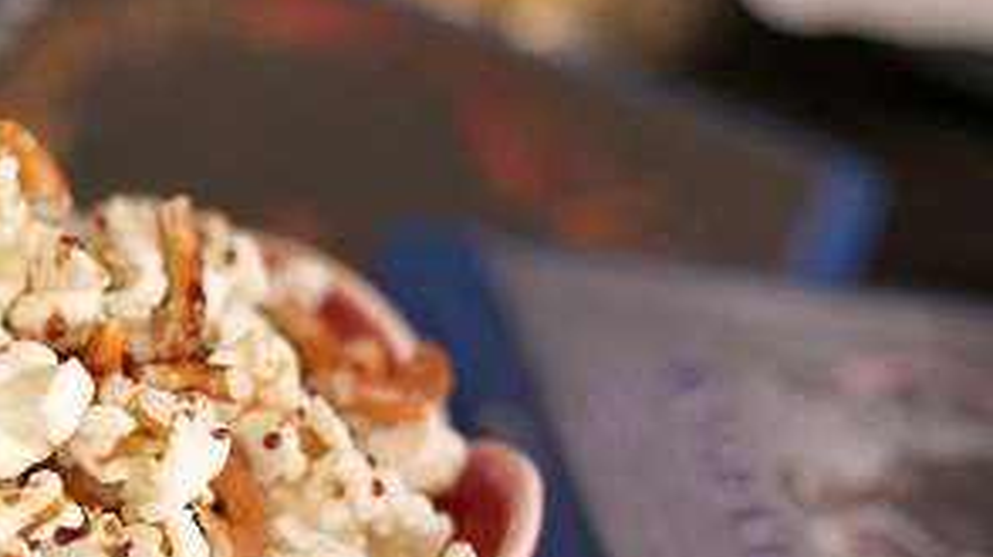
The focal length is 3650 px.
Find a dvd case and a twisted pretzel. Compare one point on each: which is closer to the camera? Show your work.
Dvd case: at (332, 92), depth: about 60.7 cm
Twisted pretzel: at (369, 369), depth: about 45.8 cm
Compare the depths: 45.8 < 60.7
Answer: twisted pretzel
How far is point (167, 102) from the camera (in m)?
0.602
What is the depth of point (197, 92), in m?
0.606
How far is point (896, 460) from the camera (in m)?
0.512
